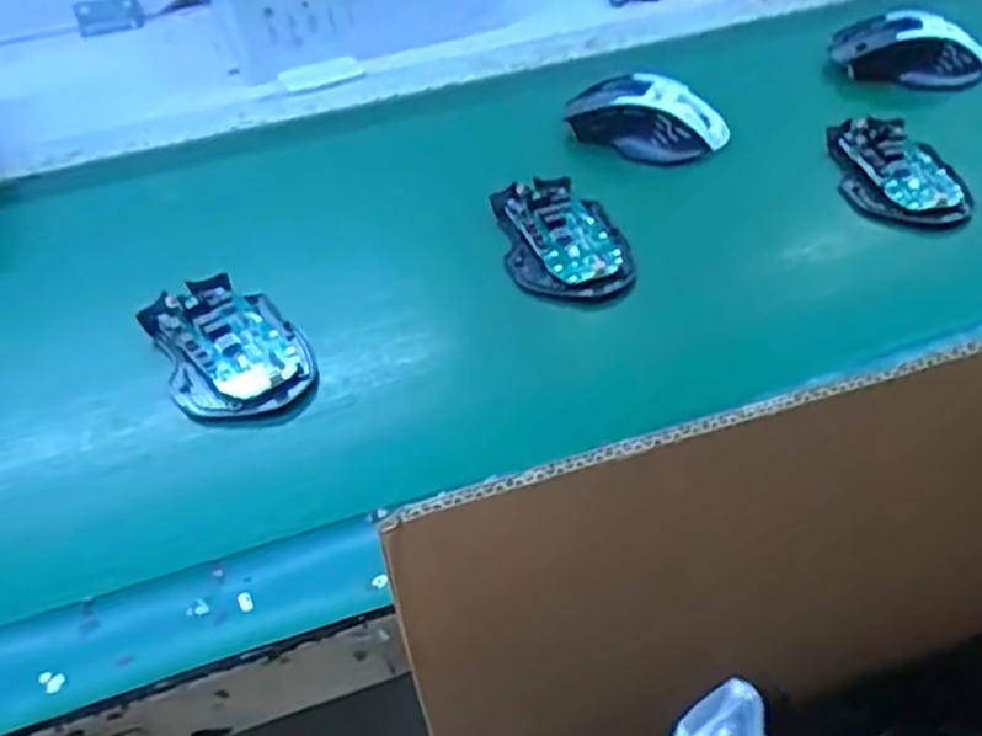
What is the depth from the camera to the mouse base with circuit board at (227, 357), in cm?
47.3
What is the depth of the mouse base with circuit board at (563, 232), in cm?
52.2
